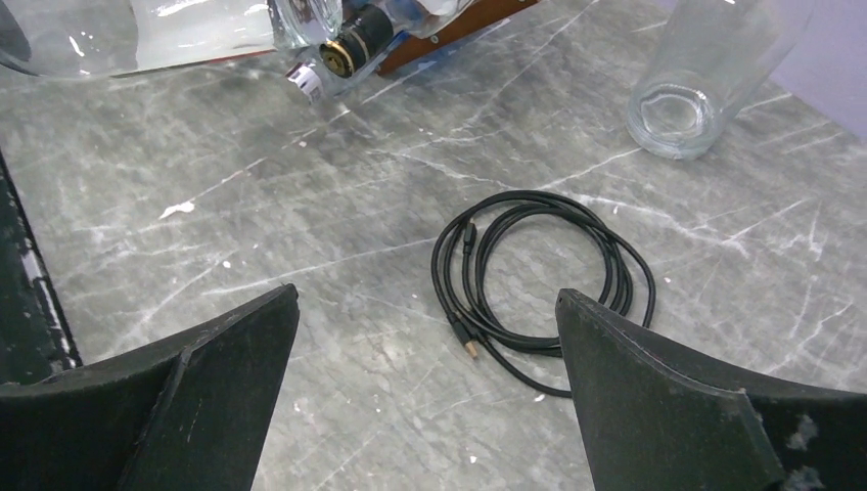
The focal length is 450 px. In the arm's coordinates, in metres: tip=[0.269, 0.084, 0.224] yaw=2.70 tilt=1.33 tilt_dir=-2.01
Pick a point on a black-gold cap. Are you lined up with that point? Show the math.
Black-gold cap: at (365, 36)
Where the gripper would land, going straight down: (439, 393)
Error right in the image: about -0.047 m
Error up in the image: about 0.210 m
Image right, in the arm's axes = (cos(yaw), sin(yaw)) = (cos(2.70), sin(2.70)) = (-0.904, 0.427)
Image up, in the arm's axes = (-sin(yaw), cos(yaw)) = (-0.427, -0.904)
Move = error right * image right + error up * image up = -0.047 * (-0.904, 0.427) + 0.210 * (-0.427, -0.904) = (-0.047, -0.210) m
Target = tip + move = (0.269, 0.084) + (-0.047, -0.210) = (0.222, -0.126) m
Distance to move = sqrt((-0.047)^2 + (-0.210)^2) = 0.215 m
Lined up (within 0.02 m)? 0.215 >= 0.02, so no
